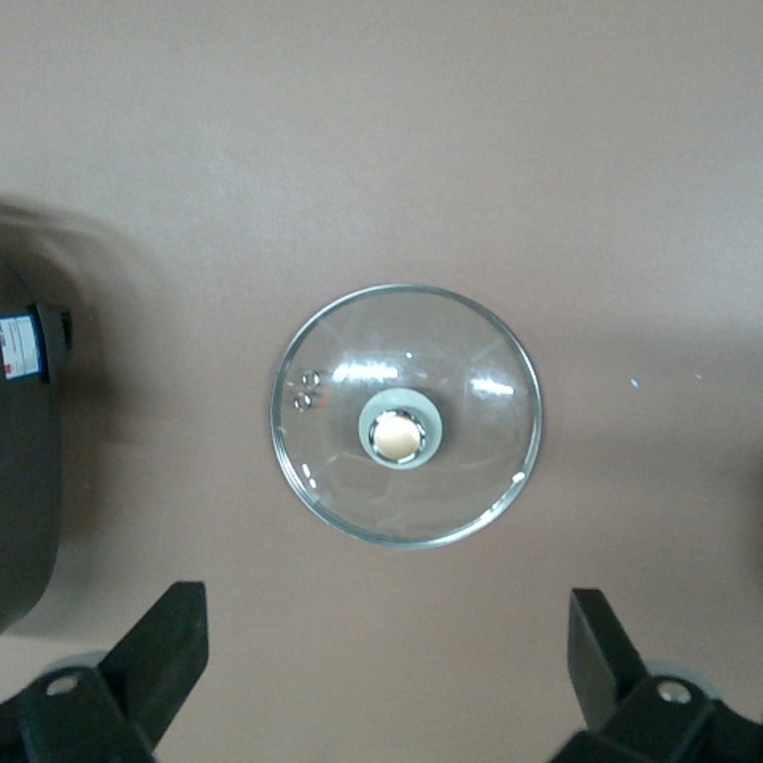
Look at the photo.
How far off are the gripper fingertips from the lid at pixel (407, 406)? Reply in plain English.
13.4 inches away.
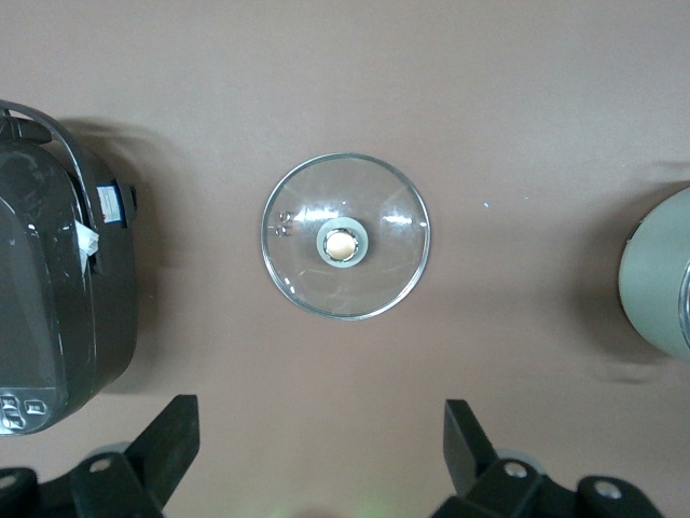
How far off are the gripper fingertips from the lid at pixel (346, 229)? Reply in plain English.
15.7 inches away.
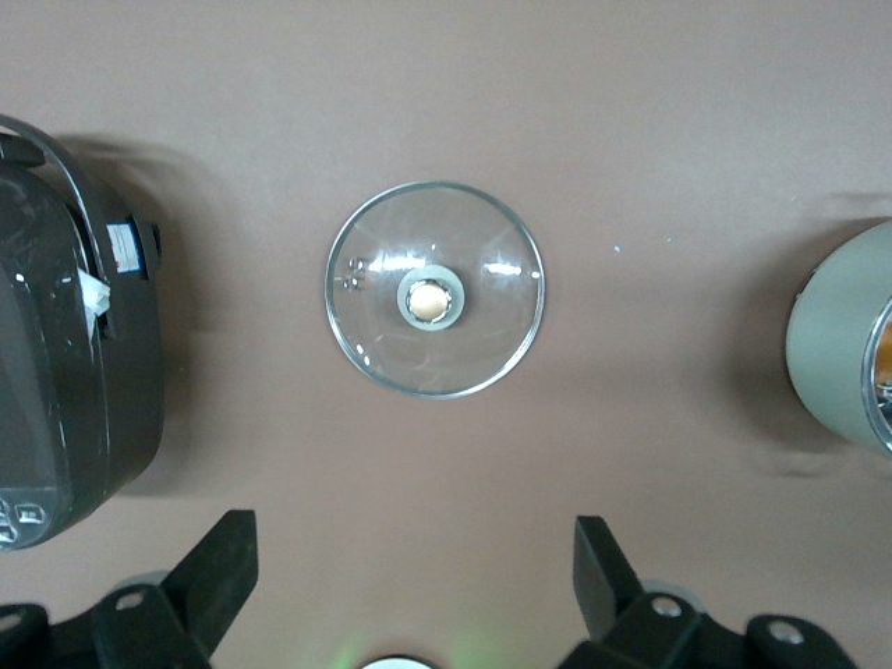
How far off are the gripper fingertips from the lid at pixel (435, 278)? Reply in plain English.
15.9 inches away.
